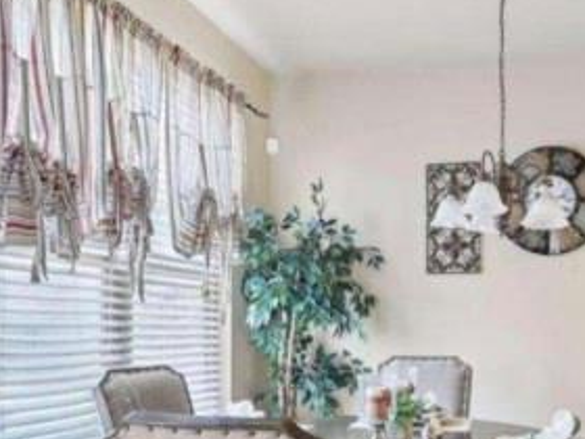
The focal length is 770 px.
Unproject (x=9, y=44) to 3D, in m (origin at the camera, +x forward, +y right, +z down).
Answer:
(2.41, -0.83, -0.51)

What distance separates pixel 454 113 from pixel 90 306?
2.50m

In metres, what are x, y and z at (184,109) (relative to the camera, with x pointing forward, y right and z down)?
(3.63, -0.48, -0.50)

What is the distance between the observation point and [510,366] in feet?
14.0

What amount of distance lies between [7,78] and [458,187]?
2.74m

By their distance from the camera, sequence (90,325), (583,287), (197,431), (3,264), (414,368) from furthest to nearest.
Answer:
(583,287), (414,368), (90,325), (3,264), (197,431)

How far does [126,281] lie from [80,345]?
427 millimetres

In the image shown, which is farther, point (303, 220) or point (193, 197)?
point (303, 220)

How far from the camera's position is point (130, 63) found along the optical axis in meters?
3.11

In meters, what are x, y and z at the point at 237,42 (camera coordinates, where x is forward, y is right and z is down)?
(4.31, -0.29, -0.95)

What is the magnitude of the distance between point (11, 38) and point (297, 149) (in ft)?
8.34

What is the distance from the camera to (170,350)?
3.68 meters

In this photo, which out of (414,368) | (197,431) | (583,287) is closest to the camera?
(197,431)

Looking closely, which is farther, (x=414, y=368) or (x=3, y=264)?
(x=414, y=368)

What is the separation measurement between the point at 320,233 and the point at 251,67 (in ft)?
3.43

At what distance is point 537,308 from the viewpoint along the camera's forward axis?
425 centimetres

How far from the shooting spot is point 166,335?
11.9 feet

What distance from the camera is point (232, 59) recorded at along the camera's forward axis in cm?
430

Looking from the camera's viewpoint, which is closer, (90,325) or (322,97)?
(90,325)

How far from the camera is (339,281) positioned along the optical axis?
4315 mm

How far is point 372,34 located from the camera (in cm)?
411

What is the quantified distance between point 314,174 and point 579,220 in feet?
5.27

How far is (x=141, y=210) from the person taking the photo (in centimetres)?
306
